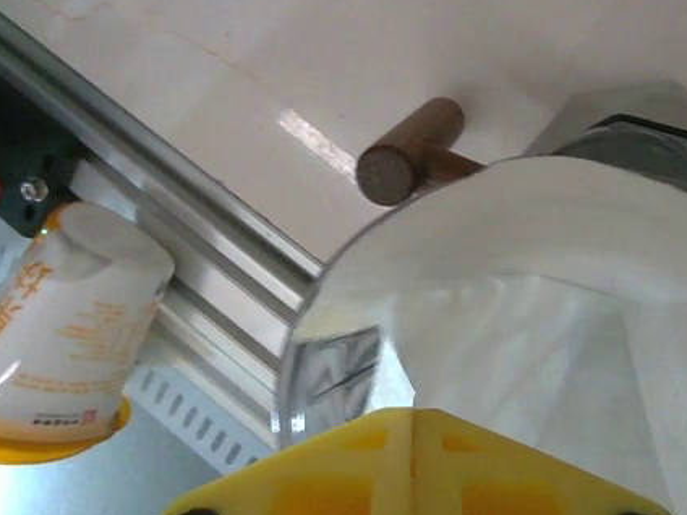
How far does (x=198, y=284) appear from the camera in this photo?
1.146 ft

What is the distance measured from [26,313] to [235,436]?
5.15 inches

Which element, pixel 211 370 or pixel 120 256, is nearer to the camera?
pixel 120 256

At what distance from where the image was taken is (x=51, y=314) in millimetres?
302

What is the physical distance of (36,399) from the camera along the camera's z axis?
0.31 meters

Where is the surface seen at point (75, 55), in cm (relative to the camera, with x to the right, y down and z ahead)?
(-13.9, -10.5, 33.8)

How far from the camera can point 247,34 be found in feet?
0.96

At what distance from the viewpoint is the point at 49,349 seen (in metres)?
0.31

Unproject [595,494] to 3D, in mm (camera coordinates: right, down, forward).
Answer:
(26, 25, 66)

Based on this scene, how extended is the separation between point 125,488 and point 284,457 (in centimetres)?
38.7

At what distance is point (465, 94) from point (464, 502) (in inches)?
8.42

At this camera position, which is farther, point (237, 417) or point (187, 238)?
point (237, 417)

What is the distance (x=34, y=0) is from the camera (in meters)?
0.34

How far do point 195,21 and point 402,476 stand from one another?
10.99 inches

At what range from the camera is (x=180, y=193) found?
1.100ft

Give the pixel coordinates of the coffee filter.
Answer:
(669, 310)

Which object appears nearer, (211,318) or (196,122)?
(196,122)

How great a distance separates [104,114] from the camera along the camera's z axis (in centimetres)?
34.2
